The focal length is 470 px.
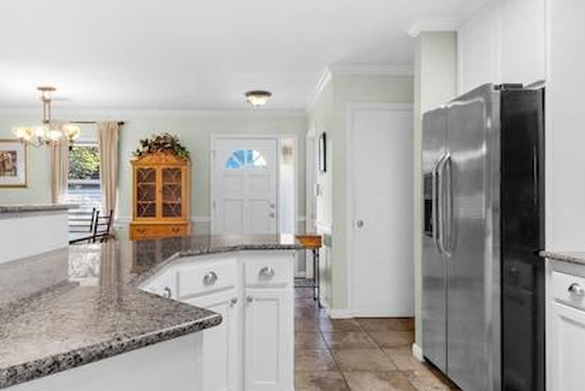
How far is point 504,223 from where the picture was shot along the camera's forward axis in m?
2.35

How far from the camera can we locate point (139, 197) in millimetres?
6269

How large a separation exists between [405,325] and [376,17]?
2.58 meters

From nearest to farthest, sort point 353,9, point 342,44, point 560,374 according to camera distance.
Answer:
point 560,374 < point 353,9 < point 342,44

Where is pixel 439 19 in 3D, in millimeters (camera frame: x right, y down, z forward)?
(1015, -1222, 3332)

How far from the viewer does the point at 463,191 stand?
8.44ft

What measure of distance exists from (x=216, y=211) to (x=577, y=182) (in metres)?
4.97

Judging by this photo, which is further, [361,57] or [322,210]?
[322,210]

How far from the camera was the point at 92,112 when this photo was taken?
21.2 ft

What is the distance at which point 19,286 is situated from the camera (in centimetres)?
120

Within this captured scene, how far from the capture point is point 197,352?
37.1 inches

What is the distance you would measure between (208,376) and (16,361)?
5.47 ft

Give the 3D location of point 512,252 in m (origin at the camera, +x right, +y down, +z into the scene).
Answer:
(1.08, 0.28, 2.36)

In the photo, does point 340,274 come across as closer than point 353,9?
No

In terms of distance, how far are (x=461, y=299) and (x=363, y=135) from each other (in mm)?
2186

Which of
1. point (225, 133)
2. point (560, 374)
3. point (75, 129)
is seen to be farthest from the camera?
point (225, 133)

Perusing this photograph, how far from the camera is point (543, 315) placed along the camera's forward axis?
234cm

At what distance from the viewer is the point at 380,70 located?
14.7ft

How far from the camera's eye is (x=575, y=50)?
234 centimetres

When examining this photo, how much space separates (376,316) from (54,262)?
11.0 feet

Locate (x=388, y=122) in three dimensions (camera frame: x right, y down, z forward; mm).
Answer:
(900, -686, 4491)

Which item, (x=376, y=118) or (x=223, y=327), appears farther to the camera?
(x=376, y=118)

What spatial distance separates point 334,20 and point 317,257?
2875 millimetres
